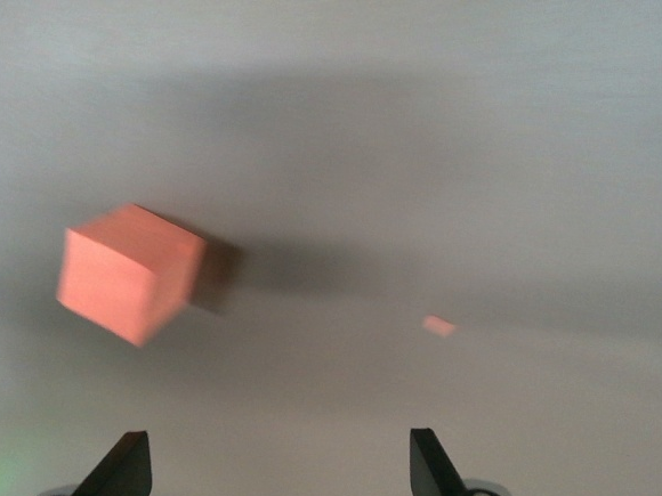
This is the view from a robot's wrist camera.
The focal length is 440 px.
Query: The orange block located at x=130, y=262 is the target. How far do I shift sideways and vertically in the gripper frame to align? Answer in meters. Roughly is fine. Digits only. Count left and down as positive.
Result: 0.09, -0.06
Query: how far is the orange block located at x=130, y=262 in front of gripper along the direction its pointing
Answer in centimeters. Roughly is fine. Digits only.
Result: 10
